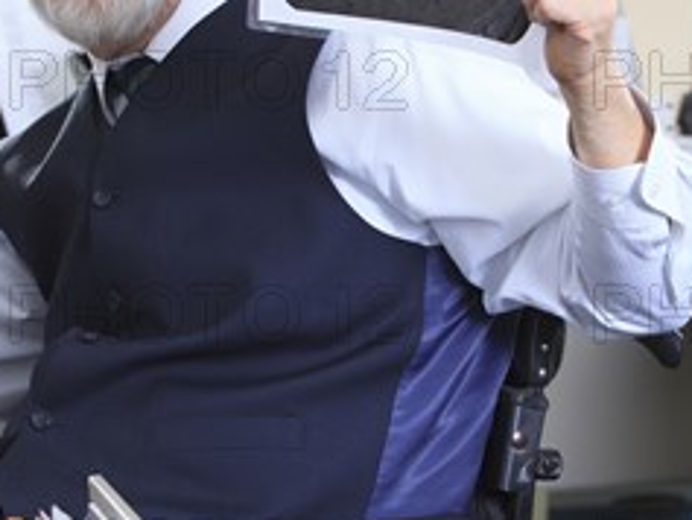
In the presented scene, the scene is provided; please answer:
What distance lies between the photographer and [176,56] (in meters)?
1.99

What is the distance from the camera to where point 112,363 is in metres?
1.90

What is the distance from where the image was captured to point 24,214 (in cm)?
207

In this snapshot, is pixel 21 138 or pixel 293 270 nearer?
pixel 293 270

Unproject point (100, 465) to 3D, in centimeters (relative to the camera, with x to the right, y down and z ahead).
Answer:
(-19, 16, 188)

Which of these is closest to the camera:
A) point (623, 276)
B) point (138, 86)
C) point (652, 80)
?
point (623, 276)

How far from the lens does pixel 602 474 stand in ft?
11.2

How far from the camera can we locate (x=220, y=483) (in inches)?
70.9

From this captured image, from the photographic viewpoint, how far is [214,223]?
73.3 inches

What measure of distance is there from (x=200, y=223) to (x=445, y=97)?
22cm

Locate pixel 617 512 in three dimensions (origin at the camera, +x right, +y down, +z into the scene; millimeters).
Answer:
(499, 464, 4402)

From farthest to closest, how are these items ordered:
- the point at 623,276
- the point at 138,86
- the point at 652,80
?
the point at 652,80
the point at 138,86
the point at 623,276

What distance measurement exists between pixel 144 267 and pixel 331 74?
0.70 ft

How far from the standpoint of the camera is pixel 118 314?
76.2 inches

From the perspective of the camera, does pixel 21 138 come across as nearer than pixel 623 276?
No

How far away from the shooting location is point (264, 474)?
1798 millimetres

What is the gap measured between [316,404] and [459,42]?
0.32 meters

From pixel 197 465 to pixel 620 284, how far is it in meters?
0.37

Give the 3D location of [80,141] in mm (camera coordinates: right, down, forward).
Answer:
(-226, -100, 2011)

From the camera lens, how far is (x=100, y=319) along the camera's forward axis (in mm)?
1951

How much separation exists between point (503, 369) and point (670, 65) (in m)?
1.60

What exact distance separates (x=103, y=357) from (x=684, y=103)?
5.25ft

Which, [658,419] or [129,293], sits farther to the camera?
[658,419]
